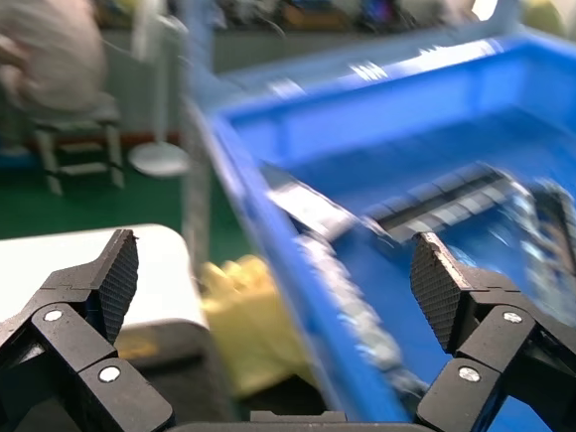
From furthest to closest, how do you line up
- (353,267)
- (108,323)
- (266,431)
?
(353,267)
(108,323)
(266,431)

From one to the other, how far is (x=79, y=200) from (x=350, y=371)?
2215mm

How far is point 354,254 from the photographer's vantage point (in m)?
0.340

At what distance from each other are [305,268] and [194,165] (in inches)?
16.24

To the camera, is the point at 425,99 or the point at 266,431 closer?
the point at 266,431

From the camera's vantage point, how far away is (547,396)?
0.099 m

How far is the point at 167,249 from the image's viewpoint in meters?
0.733

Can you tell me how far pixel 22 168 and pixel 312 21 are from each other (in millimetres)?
1914

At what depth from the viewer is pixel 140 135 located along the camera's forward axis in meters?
2.574

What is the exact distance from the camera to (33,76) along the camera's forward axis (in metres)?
1.812

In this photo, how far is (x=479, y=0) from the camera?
3.341 meters

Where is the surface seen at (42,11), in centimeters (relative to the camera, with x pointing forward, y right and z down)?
(168.7, -100.6, -83.8)

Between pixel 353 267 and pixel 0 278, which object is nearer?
pixel 353 267

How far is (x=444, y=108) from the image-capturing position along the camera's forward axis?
1.556 ft

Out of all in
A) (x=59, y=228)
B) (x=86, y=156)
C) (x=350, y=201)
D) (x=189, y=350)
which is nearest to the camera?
(x=350, y=201)

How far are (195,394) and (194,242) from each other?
0.269m

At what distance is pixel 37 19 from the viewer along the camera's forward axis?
1690 millimetres

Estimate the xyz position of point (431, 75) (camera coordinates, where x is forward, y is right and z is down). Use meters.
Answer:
(0.450, 0.143, -0.141)

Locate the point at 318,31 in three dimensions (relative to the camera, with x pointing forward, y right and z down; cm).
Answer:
(269.1, 18.0, -113.5)

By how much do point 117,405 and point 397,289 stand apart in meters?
0.266

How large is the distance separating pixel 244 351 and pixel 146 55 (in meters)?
1.764

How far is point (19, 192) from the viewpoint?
2105 mm

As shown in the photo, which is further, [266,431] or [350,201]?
[350,201]
